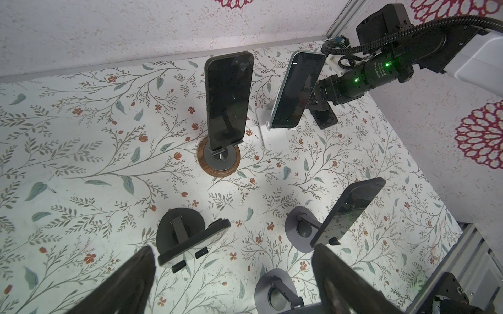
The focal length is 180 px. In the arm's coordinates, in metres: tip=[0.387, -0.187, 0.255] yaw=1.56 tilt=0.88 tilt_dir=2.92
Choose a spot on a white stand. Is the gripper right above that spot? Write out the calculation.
White stand: at (272, 137)
Going straight down, the gripper lands at: (201, 240)
Error right in the picture: about 0.155 m
Error up in the picture: about 0.212 m
Picture right, in the arm's axes = (cos(yaw), sin(yaw)) = (cos(1.56), sin(1.56)) = (0.011, 1.000)
Picture up, in the arm's axes = (-sin(yaw), cos(yaw)) = (-1.000, 0.011)
Move = error right * picture right + error up * picture up = 0.155 * (0.011, 1.000) + 0.212 * (-1.000, 0.011) = (-0.210, 0.157) m
Target = tip + move = (0.387, -0.187) + (-0.210, 0.157) = (0.177, -0.030) m
Distance to move = sqrt((-0.210)^2 + 0.157^2) = 0.262 m
Lined up (within 0.02 m)? 0.262 >= 0.02, so no
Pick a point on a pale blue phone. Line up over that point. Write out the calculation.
Pale blue phone: at (296, 91)
Going straight down, the gripper lands at: (201, 240)
Error right in the picture: about 0.159 m
Error up in the picture: about 0.251 m
Picture right, in the arm's axes = (cos(yaw), sin(yaw)) = (cos(1.56), sin(1.56)) = (0.011, 1.000)
Picture up, in the arm's axes = (-sin(yaw), cos(yaw)) = (-1.000, 0.011)
Move = error right * picture right + error up * picture up = 0.159 * (0.011, 1.000) + 0.251 * (-1.000, 0.011) = (-0.249, 0.162) m
Target = tip + move = (0.387, -0.187) + (-0.249, 0.162) = (0.138, -0.025) m
Distance to move = sqrt((-0.249)^2 + 0.162^2) = 0.297 m
Lined up before moving (within 0.02 m)? 0.297 >= 0.02, so no
